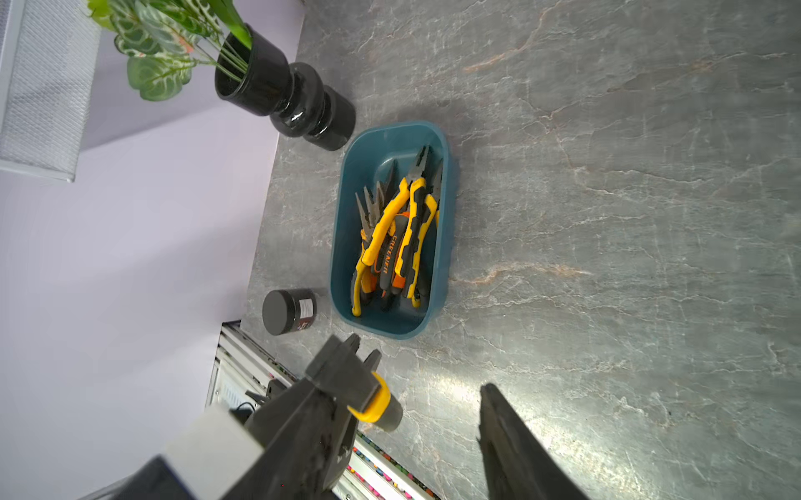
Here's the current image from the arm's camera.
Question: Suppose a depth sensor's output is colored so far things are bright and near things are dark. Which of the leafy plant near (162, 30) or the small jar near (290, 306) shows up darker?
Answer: The leafy plant

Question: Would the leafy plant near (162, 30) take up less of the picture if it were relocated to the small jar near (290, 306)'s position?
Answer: Yes

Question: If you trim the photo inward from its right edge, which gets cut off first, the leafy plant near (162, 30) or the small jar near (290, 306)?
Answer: The small jar

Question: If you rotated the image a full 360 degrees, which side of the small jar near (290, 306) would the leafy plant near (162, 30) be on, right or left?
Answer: Left

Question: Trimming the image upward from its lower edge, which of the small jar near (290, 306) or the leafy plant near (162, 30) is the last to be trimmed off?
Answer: The leafy plant

